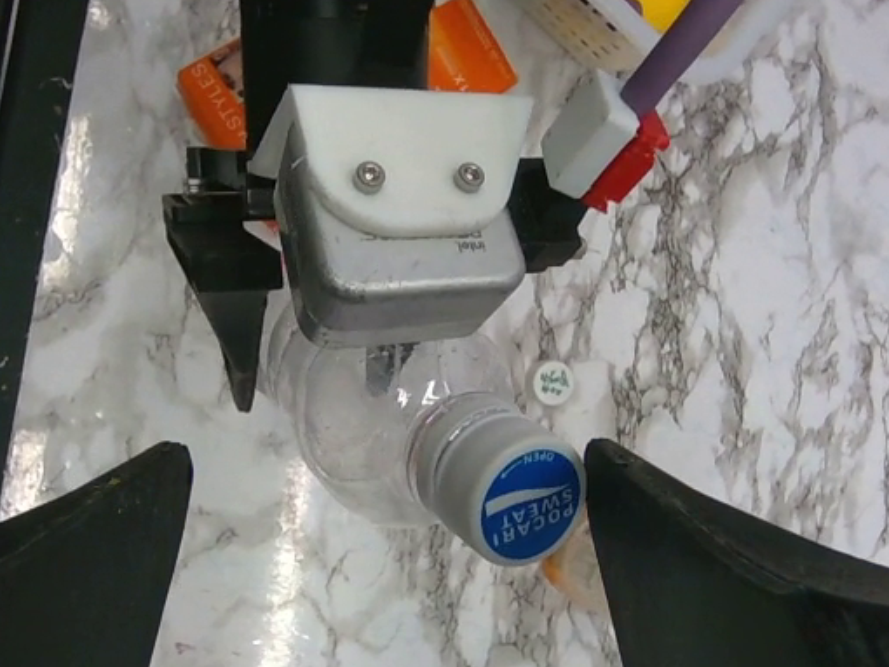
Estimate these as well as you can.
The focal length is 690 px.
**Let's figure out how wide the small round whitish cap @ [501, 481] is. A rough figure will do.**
38 millimeters

